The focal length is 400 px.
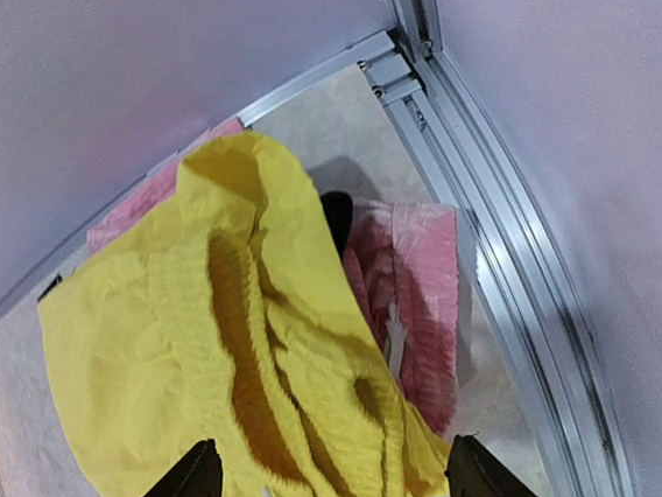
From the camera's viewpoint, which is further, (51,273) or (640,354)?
(51,273)

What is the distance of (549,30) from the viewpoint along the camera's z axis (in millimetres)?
130

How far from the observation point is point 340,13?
0.885ft

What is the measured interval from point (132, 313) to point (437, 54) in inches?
12.21

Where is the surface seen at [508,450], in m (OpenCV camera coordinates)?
(0.125, 0.141, 0.235)

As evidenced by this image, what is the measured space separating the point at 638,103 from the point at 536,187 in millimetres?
167

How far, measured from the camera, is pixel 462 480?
8.1 cm

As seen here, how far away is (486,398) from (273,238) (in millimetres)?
178

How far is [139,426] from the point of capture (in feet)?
0.74

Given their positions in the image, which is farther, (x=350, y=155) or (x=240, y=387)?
(x=350, y=155)

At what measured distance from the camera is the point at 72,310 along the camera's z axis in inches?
9.24

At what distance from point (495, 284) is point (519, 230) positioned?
45mm

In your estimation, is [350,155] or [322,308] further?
[350,155]

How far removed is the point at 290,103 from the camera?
0.31 metres

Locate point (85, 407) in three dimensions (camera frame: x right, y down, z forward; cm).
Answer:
(-18.1, 11.6, 23.9)

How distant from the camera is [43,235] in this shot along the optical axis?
1.191 feet

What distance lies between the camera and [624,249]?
0.505 ft

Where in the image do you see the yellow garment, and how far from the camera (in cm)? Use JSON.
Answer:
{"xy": [190, 351], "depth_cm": 19.2}
